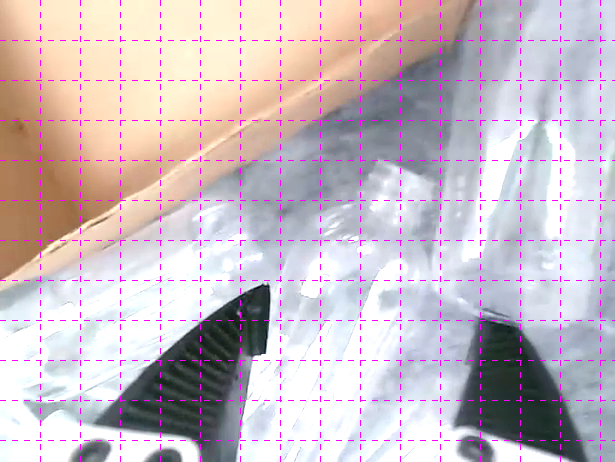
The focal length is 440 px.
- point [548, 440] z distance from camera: 3.1 in.
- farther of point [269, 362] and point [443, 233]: Point [269, 362].
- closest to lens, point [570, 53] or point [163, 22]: Point [570, 53].
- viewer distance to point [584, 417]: 5.9 in.
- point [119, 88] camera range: 6.8 in.
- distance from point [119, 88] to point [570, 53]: 6.1 in.
